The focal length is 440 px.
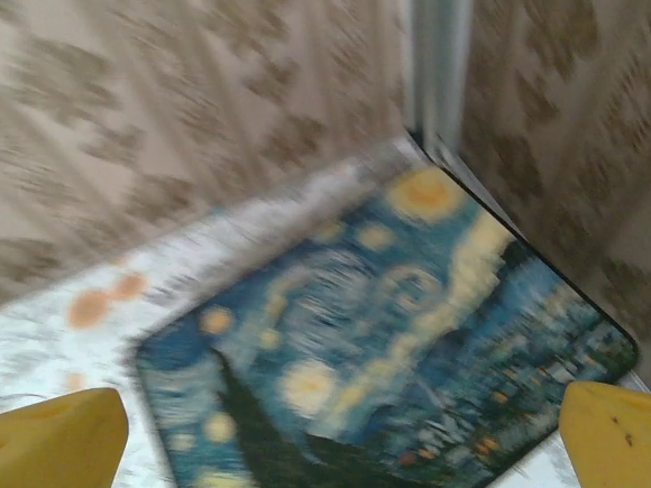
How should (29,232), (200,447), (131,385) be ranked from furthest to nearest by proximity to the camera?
(29,232) > (131,385) > (200,447)

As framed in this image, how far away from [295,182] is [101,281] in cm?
20.7

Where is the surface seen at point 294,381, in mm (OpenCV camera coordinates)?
(-17, 77, 245)

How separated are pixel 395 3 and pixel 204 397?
0.332 meters

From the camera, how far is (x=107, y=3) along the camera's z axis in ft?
0.932

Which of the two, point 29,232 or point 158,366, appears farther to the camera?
point 29,232

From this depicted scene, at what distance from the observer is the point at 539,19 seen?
0.275 metres

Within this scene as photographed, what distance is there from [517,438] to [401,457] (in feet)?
0.190

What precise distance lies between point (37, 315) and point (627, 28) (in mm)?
496

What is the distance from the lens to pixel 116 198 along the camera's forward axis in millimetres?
402

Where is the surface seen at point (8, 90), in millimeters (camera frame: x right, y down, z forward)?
(-217, -105, 302)

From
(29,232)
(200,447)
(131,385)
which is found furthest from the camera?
(29,232)

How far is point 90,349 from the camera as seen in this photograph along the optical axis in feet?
1.249

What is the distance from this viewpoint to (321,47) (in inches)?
14.37

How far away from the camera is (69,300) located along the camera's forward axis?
41.2cm

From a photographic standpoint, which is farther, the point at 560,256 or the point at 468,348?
the point at 560,256

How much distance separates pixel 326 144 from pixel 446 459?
319 millimetres

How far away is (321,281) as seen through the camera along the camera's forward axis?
274mm

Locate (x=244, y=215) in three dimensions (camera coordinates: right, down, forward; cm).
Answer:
(-7.9, -2.7, 42.7)

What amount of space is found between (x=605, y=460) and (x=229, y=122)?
368 mm

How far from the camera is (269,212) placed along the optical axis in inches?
16.66

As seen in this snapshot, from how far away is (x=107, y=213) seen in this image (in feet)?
1.348

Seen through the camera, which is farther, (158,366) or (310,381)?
(158,366)
